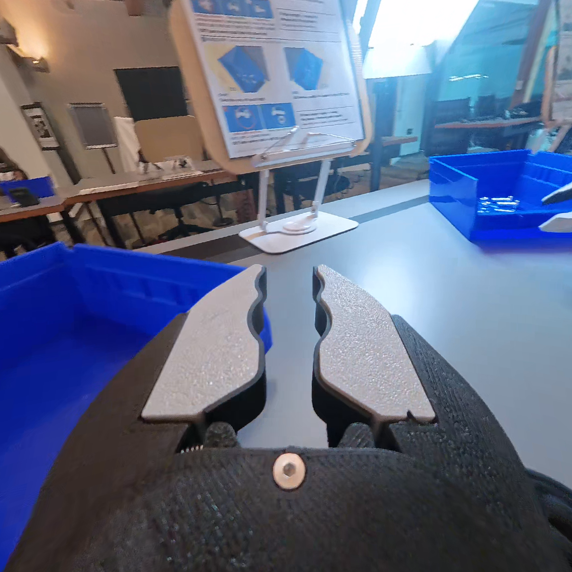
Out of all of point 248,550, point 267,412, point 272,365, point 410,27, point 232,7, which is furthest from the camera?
point 410,27

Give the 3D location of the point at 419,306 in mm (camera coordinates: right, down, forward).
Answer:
(162, 26, 325)

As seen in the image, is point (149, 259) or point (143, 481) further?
point (149, 259)

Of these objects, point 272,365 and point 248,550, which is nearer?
point 248,550

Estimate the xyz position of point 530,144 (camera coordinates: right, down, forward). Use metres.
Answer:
(3.035, -1.755, 3.297)

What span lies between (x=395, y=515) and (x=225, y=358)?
2.04 inches

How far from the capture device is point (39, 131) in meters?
2.194

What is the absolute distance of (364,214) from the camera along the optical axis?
25.22 inches

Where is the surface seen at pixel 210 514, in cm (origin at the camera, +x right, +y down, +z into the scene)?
(-1.2, 3.8, 4.4)

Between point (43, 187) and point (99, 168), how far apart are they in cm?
411.7

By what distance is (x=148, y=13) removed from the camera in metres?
5.034

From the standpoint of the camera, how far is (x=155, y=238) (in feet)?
9.412

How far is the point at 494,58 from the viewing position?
451.9 centimetres

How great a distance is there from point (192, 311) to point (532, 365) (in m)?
0.297

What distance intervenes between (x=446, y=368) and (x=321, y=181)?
0.561 meters

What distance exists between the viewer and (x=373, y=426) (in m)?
0.062

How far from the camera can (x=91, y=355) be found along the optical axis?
0.304 metres

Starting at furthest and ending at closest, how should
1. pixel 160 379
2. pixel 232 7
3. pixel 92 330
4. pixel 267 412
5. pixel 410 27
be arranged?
pixel 410 27
pixel 232 7
pixel 92 330
pixel 267 412
pixel 160 379

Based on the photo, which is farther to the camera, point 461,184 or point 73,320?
point 461,184

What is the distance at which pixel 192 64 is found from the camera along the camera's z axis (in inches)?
15.01

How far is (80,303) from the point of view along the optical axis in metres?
0.367

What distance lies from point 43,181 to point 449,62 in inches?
252.83

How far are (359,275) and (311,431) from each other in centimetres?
24.9
